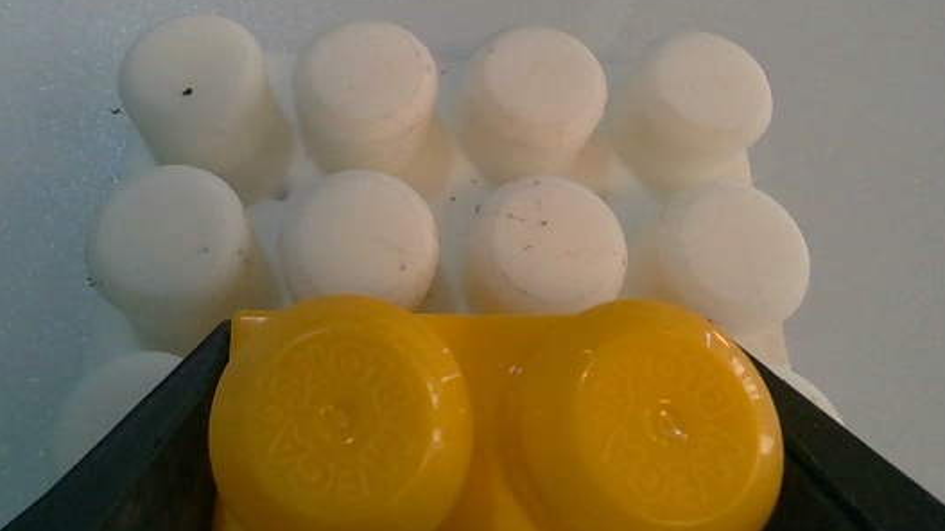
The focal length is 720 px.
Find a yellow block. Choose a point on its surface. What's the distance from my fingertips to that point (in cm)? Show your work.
Where the fingertips would meet: pixel (458, 350), depth ≈ 10.2 cm
Yellow block: pixel (395, 442), depth ≈ 6.7 cm
Ahead = object depth - fingertip depth = 6.7 - 10.2 = -3.5 cm
Right of the fingertips ≈ -0.9 cm
Down from the fingertips ≈ 0.1 cm
Distance = sqrt(ahead^2 + right^2 + down^2) = sqrt((-3.5)^2 + (-0.9)^2 + 0.1^2) = 3.6 cm
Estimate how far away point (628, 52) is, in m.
0.164
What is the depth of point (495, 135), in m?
0.127
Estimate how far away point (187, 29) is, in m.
0.126
